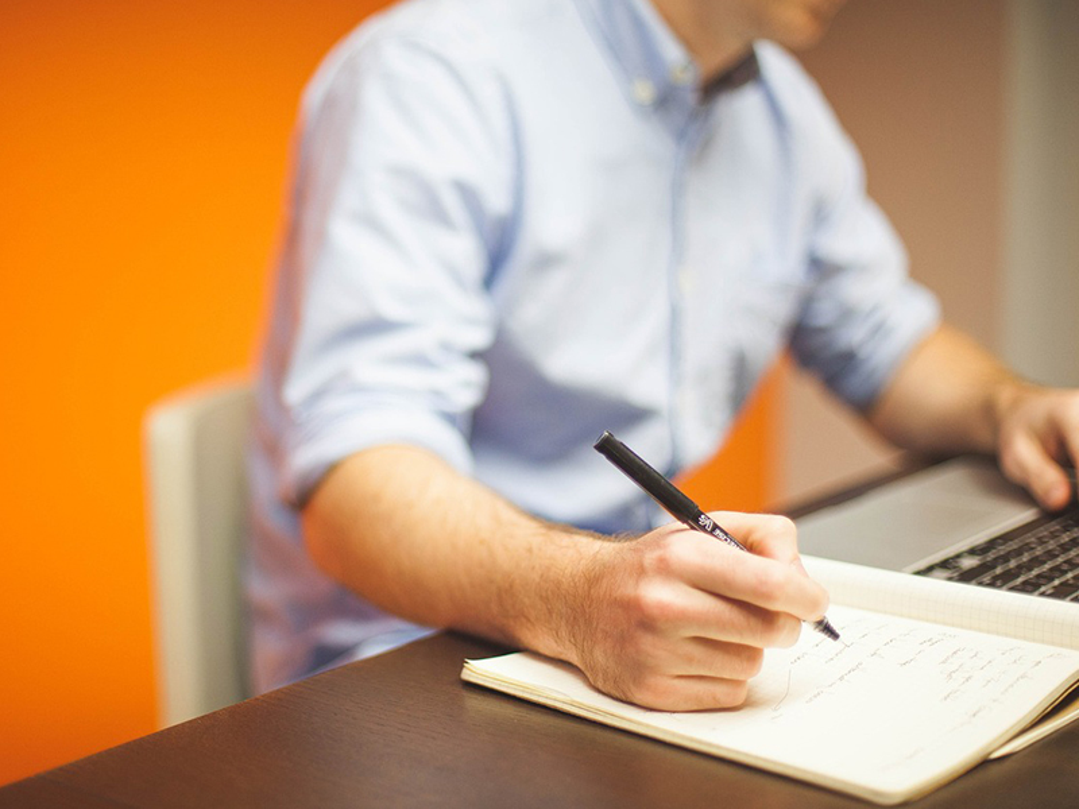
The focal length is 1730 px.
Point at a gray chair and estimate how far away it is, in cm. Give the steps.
Position in the image: (197, 546)
Edge pixels: (197, 713), (200, 387)
Size in the image = sqrt((200 - 197)**2 + (713 - 387)**2) = 326 px
Actual size ~ 22.3 cm
Distance = focal length * actual size / size in the image = 1730 * 22.3 / 326 = 118.3 cm
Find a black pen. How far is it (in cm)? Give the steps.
Position in the image: (679, 503)
Edge pixels: (600, 438), (838, 638)
Size in the image = sqrt((838 - 600)**2 + (638 - 438)**2) = 311 px
Actual size ~ 13.5 cm
Distance = focal length * actual size / size in the image = 1730 * 13.5 / 311 = 75.1 cm
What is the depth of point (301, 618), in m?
1.216
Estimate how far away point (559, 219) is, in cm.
118.3
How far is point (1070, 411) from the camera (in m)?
1.112
